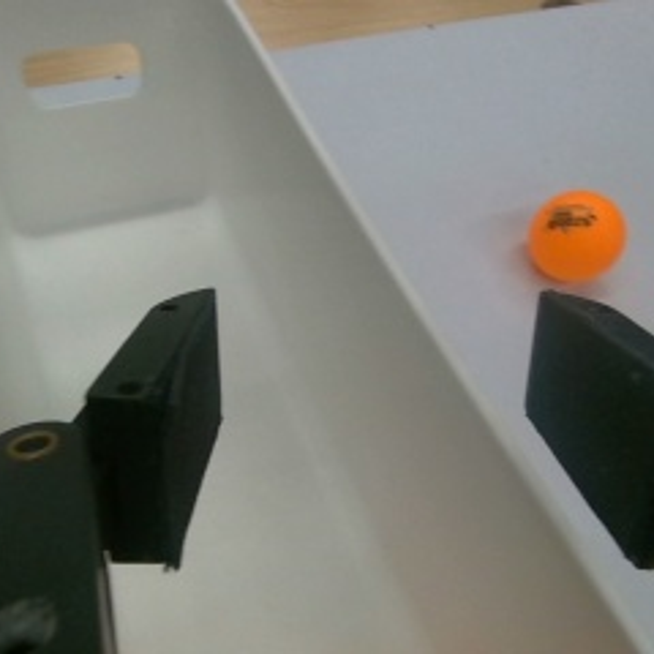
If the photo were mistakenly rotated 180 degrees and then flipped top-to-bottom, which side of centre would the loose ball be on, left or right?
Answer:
Left.
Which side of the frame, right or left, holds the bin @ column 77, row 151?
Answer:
Left.
